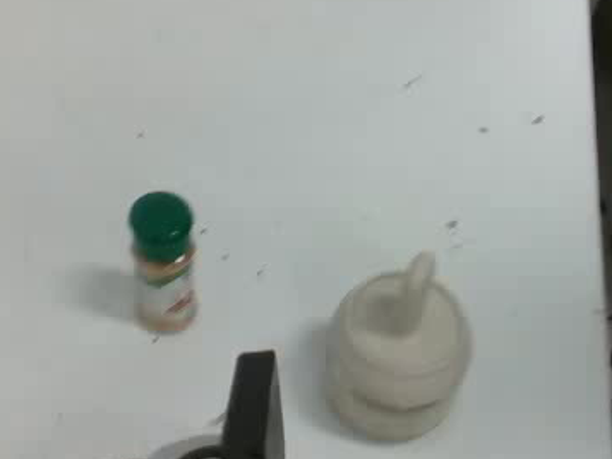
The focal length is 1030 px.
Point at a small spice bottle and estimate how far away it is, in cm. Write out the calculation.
Location: (162, 221)
Edges: (136, 263), (193, 260)
Span in pixels = √((193 - 136)² + (263 - 260)²) = 57 px
Real span ≈ 3.2 cm
Distance from the camera = focal length × real span / span in pixels = 1030 × 3.2 / 57 = 57.8 cm
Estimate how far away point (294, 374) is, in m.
0.641
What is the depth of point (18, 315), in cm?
64.4
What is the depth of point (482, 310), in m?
0.686
